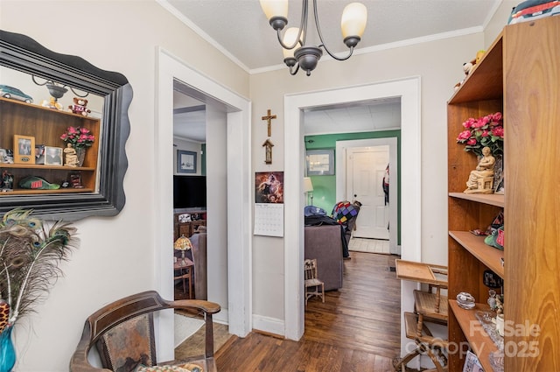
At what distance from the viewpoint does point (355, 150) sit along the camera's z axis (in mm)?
6168

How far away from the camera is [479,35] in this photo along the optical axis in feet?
5.92

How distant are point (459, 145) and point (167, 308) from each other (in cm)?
184

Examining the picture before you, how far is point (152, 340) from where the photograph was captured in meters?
1.43

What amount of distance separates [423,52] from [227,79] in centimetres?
152

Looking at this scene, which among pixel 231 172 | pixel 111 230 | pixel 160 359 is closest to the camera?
pixel 111 230

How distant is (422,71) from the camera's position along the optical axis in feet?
6.42

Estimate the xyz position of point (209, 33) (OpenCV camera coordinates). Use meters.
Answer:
(-0.51, -1.10, 1.89)

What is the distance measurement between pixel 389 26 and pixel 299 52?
111cm

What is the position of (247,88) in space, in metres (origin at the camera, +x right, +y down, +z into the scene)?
(-0.31, -0.91, 2.46)

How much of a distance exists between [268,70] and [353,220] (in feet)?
11.6

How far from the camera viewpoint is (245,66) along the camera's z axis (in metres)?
2.38

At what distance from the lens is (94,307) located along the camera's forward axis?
1.22 metres

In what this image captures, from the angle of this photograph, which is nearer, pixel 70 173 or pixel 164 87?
pixel 70 173

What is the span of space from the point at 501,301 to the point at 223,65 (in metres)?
2.27

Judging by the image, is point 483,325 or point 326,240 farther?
point 326,240

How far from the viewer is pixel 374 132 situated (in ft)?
17.8

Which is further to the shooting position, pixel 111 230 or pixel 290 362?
pixel 290 362

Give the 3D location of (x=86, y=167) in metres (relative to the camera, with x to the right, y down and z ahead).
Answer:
(-0.87, -0.08, 1.18)

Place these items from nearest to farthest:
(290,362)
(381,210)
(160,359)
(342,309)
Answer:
(160,359), (290,362), (342,309), (381,210)

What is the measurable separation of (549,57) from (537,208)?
0.42m

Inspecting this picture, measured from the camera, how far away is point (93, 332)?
44.1 inches

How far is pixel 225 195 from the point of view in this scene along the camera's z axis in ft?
8.65
